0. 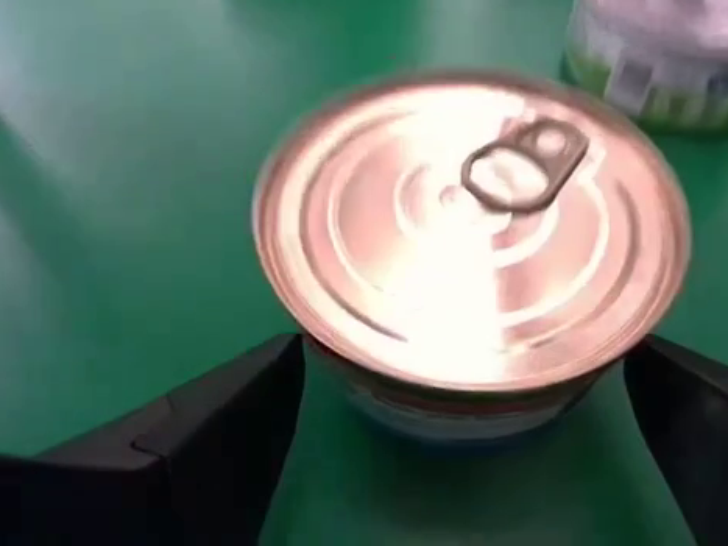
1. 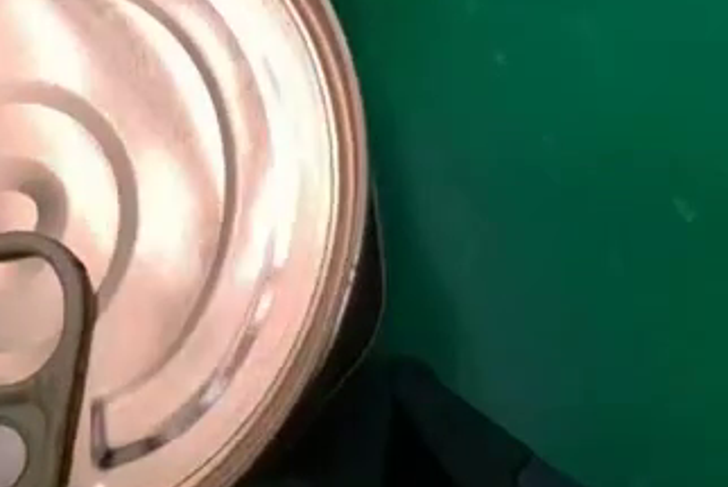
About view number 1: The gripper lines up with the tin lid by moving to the left.
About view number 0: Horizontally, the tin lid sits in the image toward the right.
